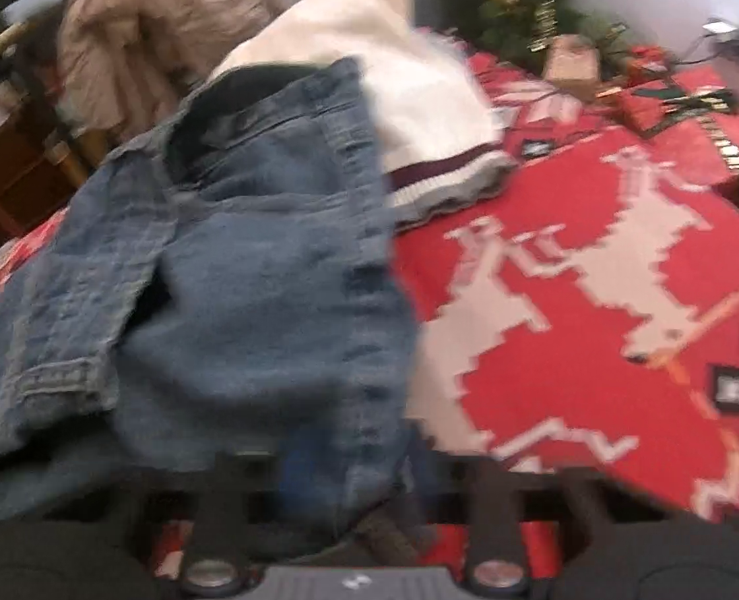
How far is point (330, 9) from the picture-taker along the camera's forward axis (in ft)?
1.134

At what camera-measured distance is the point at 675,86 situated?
75.4cm

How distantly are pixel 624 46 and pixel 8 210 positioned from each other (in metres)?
2.025

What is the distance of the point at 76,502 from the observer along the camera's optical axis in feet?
0.217

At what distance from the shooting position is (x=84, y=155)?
53.45 inches

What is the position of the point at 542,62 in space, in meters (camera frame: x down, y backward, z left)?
(-0.655, -1.181, -0.479)

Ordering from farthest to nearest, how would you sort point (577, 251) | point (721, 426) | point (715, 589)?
point (577, 251) > point (721, 426) > point (715, 589)

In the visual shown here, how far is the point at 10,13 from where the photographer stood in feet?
3.177

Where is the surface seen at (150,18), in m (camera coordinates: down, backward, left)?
(-0.580, -0.809, 0.441)

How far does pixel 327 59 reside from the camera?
334 millimetres

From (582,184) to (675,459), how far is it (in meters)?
0.166

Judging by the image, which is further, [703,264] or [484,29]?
[484,29]

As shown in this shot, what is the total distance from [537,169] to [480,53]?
19.2cm

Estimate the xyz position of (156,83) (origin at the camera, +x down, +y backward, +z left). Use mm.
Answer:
(-490, -948, 474)

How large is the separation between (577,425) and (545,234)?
0.109 meters

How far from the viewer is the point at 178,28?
0.796 metres

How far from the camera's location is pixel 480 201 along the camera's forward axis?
0.275m

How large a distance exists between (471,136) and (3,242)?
1.919m

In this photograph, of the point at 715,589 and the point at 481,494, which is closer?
the point at 715,589

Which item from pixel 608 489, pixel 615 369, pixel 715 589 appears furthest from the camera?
pixel 615 369

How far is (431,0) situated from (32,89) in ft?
4.204

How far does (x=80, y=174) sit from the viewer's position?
1475 millimetres

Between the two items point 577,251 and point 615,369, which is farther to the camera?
point 577,251
